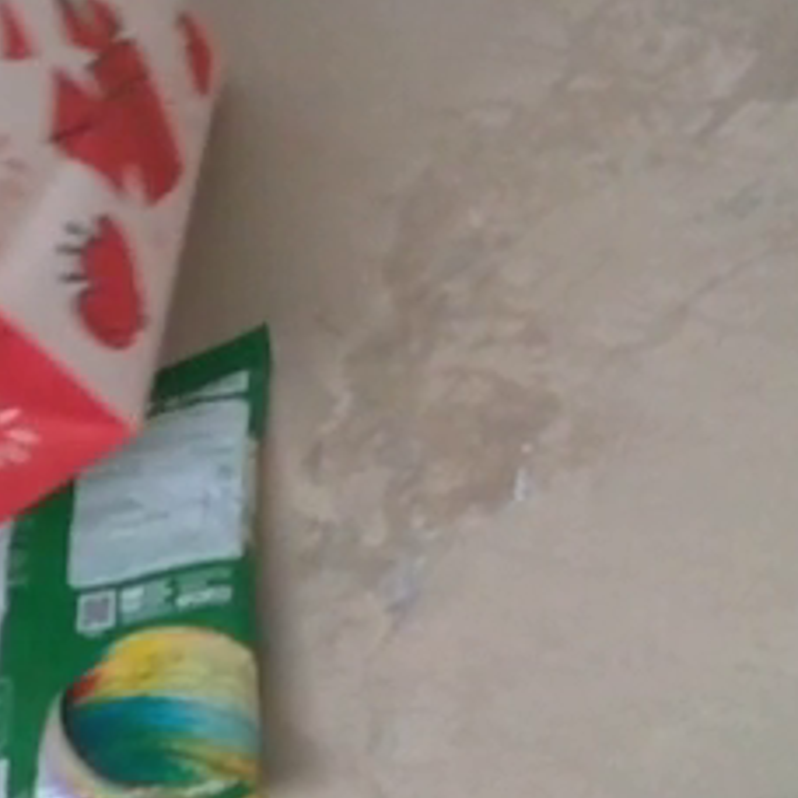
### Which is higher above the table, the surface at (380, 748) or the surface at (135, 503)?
The surface at (135, 503).

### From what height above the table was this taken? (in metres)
Approx. 0.324 metres.

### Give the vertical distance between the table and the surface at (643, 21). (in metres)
Approx. 0.000 metres.

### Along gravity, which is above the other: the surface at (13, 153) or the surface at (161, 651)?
The surface at (13, 153).

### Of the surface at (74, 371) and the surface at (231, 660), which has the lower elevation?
The surface at (231, 660).

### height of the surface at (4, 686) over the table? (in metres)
Approx. 0.039 metres.

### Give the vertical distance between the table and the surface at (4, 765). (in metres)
Approx. 0.040 metres.

